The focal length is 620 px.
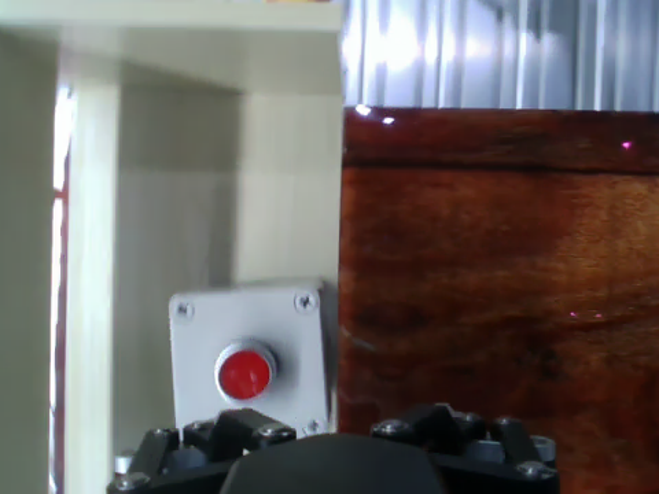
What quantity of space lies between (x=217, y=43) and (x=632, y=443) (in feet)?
1.879

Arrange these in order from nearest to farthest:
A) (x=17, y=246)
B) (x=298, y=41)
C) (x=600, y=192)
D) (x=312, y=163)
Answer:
(x=298, y=41) < (x=17, y=246) < (x=312, y=163) < (x=600, y=192)

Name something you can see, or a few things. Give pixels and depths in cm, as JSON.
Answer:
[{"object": "shelf", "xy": [3, 247], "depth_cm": 29.3}, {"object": "box", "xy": [250, 369], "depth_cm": 28.3}]

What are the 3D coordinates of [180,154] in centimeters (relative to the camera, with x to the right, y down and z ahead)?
(-8.9, -5.6, 37.5)

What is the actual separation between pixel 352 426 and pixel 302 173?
13.61 inches

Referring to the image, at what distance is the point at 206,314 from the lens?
11.68 inches

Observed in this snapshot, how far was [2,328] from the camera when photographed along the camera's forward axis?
296mm

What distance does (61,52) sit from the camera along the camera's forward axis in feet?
1.008

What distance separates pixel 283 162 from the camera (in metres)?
0.374

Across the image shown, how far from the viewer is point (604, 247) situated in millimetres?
620

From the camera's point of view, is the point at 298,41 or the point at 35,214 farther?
the point at 35,214

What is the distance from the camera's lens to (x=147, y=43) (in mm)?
287

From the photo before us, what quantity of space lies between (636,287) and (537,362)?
12.5 cm

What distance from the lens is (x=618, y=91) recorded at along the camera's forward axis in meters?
0.621

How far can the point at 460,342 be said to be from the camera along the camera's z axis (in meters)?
0.627

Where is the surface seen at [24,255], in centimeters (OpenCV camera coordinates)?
(-15.1, 0.4, 31.3)

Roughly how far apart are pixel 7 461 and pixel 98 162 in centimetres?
17.1

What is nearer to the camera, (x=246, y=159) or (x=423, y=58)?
(x=246, y=159)
